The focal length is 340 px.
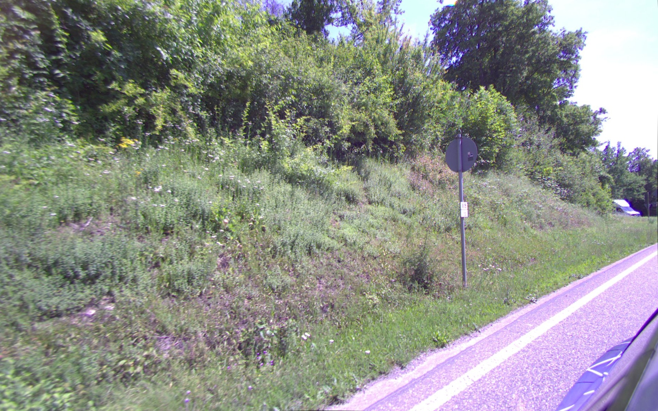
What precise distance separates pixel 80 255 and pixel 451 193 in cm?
879

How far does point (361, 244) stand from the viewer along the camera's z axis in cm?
565

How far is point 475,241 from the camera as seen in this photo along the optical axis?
25.9ft

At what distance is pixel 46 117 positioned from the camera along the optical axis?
4669 millimetres

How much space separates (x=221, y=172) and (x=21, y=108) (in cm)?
283

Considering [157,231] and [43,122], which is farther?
[43,122]

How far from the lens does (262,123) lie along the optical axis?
668 centimetres

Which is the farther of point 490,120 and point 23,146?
point 490,120

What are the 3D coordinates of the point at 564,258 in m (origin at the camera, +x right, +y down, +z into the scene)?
(5.97, 1.37, 8.48)

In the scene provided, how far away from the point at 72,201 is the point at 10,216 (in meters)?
0.56

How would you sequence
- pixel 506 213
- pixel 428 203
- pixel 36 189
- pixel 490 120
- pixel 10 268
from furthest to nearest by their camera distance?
pixel 490 120 > pixel 506 213 > pixel 428 203 > pixel 36 189 > pixel 10 268

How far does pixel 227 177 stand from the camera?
547cm

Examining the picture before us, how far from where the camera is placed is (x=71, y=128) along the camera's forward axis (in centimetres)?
499

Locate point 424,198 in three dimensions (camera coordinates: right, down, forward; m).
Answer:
(2.48, -0.07, 8.50)

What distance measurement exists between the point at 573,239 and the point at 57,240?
1341 centimetres

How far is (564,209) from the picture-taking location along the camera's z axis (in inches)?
606

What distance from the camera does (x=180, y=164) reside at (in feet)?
18.1

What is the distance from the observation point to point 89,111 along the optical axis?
5336 millimetres

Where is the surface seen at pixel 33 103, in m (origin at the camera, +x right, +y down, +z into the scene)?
(-4.00, -1.29, 4.68)

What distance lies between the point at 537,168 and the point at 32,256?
2058cm

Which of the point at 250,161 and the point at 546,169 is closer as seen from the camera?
the point at 250,161

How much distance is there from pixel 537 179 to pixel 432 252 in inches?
596

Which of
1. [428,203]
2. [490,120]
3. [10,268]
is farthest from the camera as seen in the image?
[490,120]
